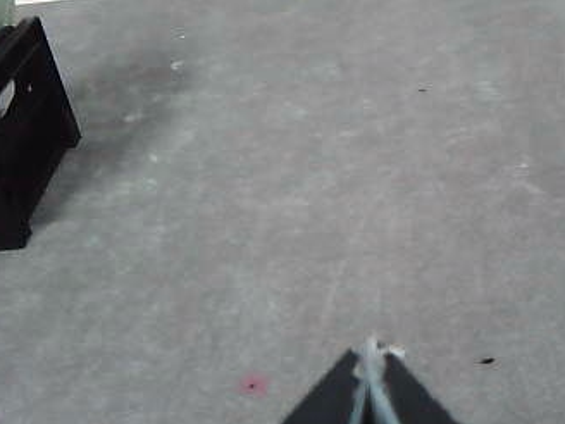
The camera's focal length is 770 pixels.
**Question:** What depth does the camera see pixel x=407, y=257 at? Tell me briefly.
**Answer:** Depth: 34.1 cm.

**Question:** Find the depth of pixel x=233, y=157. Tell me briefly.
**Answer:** About 44.4 cm from the camera.

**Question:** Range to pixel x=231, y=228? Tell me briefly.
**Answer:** Close to 38.4 cm.

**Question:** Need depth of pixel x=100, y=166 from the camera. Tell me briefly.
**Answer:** Maybe 45.8 cm.

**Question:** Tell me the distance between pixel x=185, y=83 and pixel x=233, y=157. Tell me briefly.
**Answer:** It comes to 12.1 cm.

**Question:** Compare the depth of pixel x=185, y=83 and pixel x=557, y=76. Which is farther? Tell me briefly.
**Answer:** That's pixel x=185, y=83.

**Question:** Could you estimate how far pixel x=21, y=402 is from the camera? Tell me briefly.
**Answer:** I'd estimate 30.6 cm.

